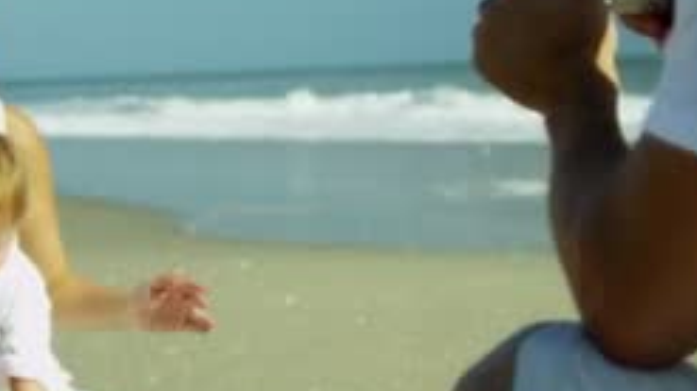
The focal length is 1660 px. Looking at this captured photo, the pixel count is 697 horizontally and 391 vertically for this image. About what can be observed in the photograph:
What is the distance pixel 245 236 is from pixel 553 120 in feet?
25.8

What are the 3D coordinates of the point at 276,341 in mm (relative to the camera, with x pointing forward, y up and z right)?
(6608, -579, -287)

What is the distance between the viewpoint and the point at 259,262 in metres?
8.74

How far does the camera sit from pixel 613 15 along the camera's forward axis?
7.91 feet

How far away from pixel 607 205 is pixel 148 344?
4.81m

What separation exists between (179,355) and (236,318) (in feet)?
2.51

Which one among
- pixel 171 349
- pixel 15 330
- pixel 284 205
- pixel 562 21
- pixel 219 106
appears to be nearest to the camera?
pixel 562 21

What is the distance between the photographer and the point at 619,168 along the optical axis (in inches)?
78.5

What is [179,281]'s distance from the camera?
387cm

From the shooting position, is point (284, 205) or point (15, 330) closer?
point (15, 330)

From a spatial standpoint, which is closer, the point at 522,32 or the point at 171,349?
the point at 522,32

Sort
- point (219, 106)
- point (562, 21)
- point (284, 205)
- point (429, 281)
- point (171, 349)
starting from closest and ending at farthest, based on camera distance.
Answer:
1. point (562, 21)
2. point (171, 349)
3. point (429, 281)
4. point (284, 205)
5. point (219, 106)

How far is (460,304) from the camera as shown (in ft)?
24.0

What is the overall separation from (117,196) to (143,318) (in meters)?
9.24

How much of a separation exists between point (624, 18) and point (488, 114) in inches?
802

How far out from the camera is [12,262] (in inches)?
155

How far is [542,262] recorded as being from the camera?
338 inches

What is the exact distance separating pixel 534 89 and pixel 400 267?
616cm

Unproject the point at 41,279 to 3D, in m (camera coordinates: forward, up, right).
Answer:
(3.99, -0.20, -0.74)

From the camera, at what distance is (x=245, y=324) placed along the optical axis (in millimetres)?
6953

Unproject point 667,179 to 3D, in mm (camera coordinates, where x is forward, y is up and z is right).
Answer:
(1792, 17, 344)

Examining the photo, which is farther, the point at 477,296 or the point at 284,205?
the point at 284,205

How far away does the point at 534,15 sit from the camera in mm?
2280
